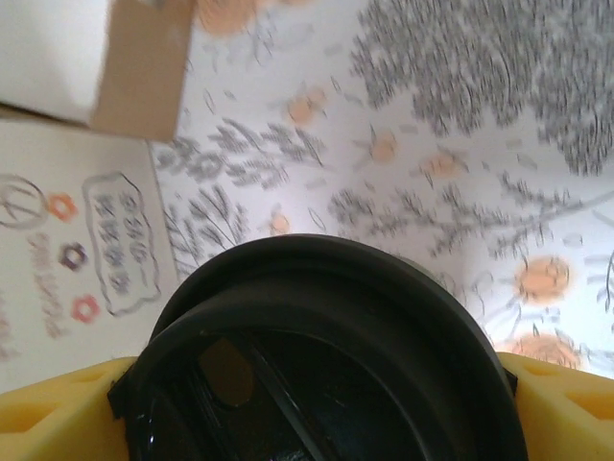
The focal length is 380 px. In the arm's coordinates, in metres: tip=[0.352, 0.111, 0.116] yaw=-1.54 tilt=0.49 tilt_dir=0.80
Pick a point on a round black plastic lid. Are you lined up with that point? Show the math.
Round black plastic lid: at (326, 336)
Where the gripper would land: (314, 373)
Offset right in the image ≈ 0.011 m
Offset up in the image ≈ 0.019 m
Image right, in the arm's axes = (cos(yaw), sin(yaw)) = (cos(-1.54), sin(-1.54)) = (0.031, -1.000)
Image up, in the arm's axes = (-sin(yaw), cos(yaw)) = (1.000, 0.031)
Move = offset right × image right + offset up × image up = 0.011 × (0.031, -1.000) + 0.019 × (1.000, 0.031) = (0.019, -0.010) m
Target = tip + move = (0.352, 0.111) + (0.019, -0.010) = (0.371, 0.101) m
Length of the move = √(0.019² + (-0.010)²) = 0.021 m
Lined up (within 0.02 m)? 0.021 ≥ 0.02, so no
